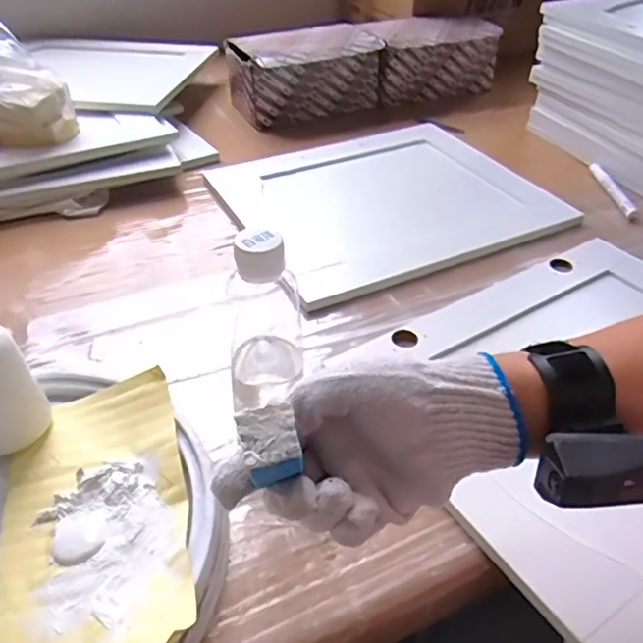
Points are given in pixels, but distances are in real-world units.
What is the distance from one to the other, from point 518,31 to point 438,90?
0.872ft

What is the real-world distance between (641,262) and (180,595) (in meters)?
0.574

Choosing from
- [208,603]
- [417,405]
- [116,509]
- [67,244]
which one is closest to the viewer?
[417,405]

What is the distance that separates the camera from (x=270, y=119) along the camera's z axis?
3.108ft

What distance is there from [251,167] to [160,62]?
0.464 metres

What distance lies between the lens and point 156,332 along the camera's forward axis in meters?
0.580

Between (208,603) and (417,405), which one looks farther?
(208,603)

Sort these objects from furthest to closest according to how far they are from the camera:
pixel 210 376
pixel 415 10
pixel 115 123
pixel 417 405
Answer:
pixel 415 10 > pixel 115 123 > pixel 210 376 > pixel 417 405

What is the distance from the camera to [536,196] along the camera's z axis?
765mm

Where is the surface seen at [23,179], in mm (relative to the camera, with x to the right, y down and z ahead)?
(-377, -180, 741)

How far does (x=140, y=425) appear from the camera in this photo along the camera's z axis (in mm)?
456

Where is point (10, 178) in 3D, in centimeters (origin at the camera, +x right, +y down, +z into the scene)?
(-39.1, -18.0, 73.7)

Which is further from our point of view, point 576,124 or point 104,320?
point 576,124

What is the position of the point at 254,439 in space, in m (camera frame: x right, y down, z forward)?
(-0.029, 0.051, 0.253)

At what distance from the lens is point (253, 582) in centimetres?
39.1

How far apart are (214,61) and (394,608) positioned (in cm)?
104.2

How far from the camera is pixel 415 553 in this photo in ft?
1.326

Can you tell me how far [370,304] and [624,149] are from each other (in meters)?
0.443

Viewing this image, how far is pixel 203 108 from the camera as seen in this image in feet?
3.370

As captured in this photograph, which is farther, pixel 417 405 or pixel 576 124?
pixel 576 124

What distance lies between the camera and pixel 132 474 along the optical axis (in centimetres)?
42.3

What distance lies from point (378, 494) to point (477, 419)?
6.8 centimetres

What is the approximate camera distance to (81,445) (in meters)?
0.450
